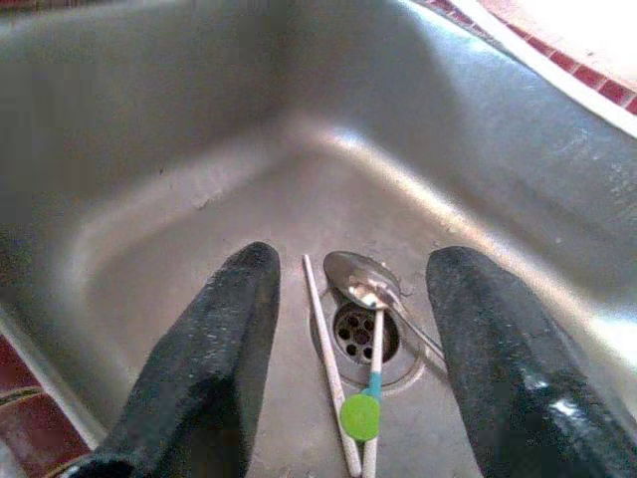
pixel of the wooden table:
not in frame
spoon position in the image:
<360, 282>
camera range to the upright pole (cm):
upright pole not visible
